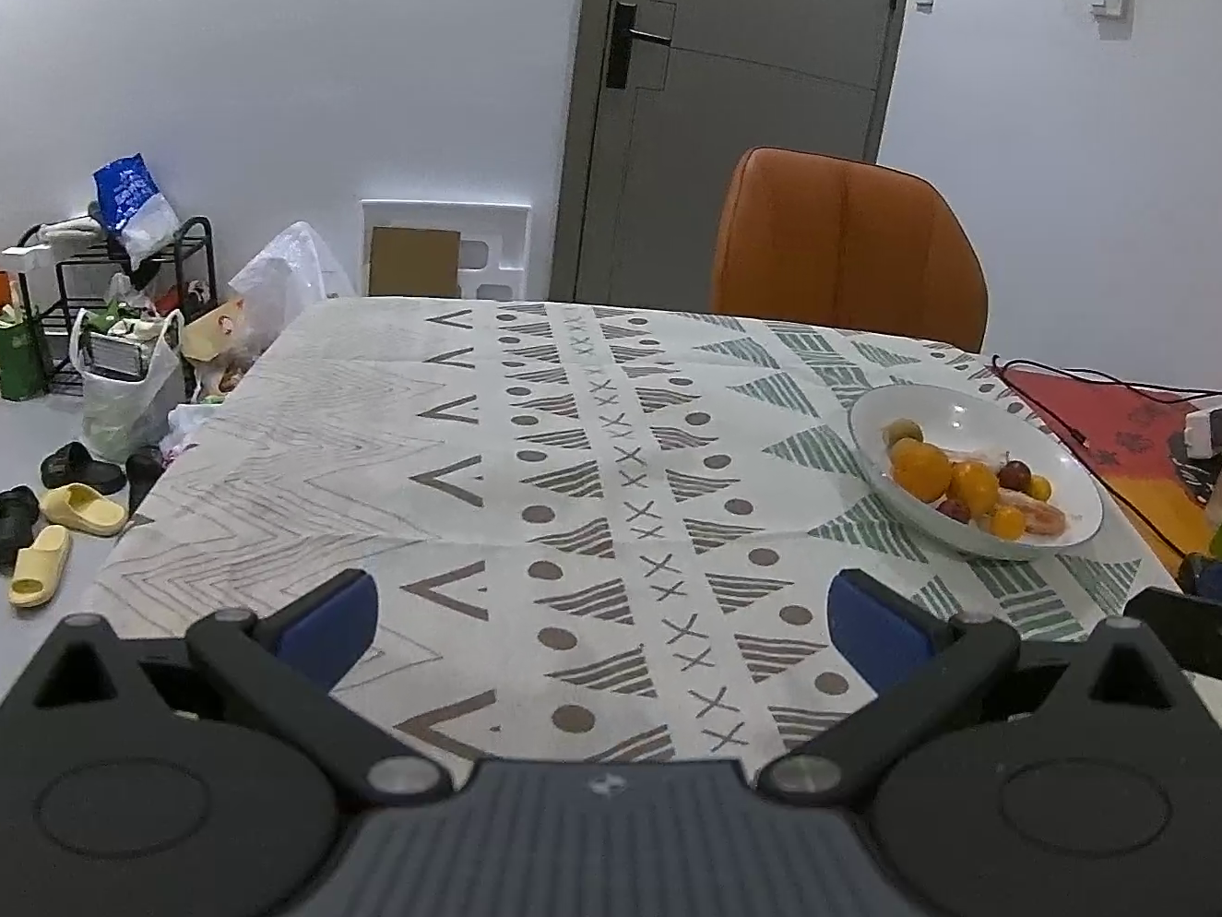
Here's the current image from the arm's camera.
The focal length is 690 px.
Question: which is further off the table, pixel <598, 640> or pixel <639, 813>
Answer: pixel <639, 813>

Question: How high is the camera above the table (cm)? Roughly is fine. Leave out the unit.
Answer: 25

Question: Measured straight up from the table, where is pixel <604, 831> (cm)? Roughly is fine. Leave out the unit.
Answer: 19

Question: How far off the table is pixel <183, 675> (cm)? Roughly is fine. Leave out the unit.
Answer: 17

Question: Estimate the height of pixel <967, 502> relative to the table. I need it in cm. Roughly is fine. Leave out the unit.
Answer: 2

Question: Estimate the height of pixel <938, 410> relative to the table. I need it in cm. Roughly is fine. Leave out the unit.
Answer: 3

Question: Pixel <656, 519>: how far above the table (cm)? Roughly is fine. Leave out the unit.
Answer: 0

